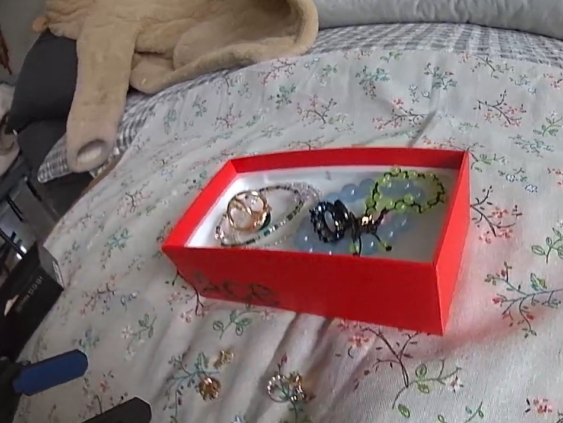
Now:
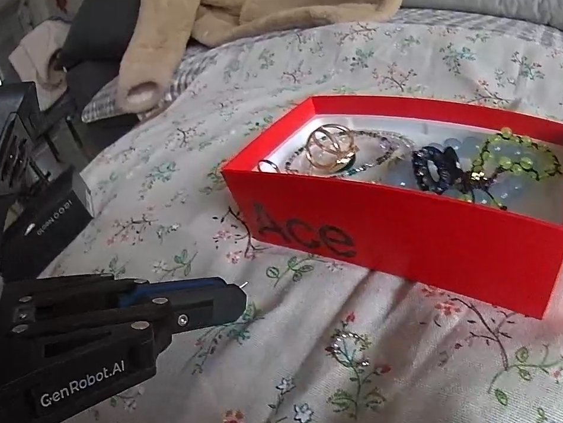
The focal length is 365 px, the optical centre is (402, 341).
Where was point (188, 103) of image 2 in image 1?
[134, 160]
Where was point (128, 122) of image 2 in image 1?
[83, 178]
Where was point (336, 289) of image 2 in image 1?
[270, 335]
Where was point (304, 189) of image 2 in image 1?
[229, 259]
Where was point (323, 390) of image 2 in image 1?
[268, 422]
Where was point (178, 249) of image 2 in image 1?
[140, 314]
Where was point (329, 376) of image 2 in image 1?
[272, 410]
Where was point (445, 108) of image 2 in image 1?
[344, 153]
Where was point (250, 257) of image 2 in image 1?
[200, 315]
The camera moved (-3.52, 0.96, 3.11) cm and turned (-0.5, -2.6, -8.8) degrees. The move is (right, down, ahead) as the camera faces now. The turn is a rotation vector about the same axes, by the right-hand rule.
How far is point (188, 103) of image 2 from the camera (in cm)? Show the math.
In image 1: (134, 160)
Lens distortion: too large to triangulate
Estimated depth ~ 41.9 cm
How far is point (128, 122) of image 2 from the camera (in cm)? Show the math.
In image 1: (83, 178)
Lens distortion: too large to triangulate
Estimated depth ~ 53.6 cm
